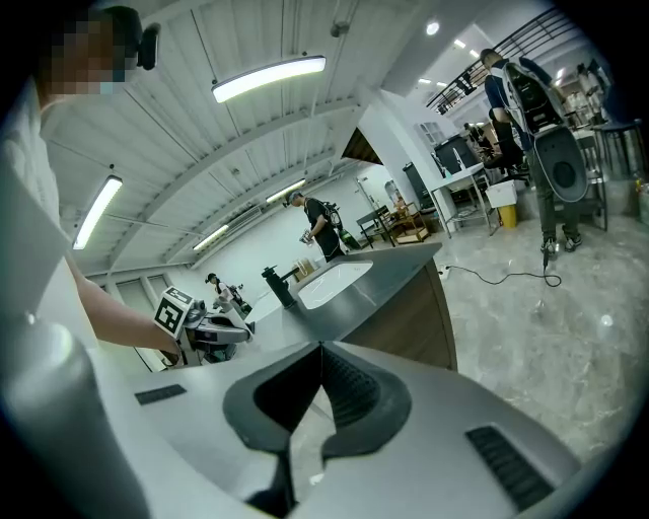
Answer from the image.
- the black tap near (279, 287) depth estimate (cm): 60
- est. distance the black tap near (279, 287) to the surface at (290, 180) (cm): 396
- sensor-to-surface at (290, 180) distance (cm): 373
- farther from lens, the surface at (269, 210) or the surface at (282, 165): surface at (269, 210)
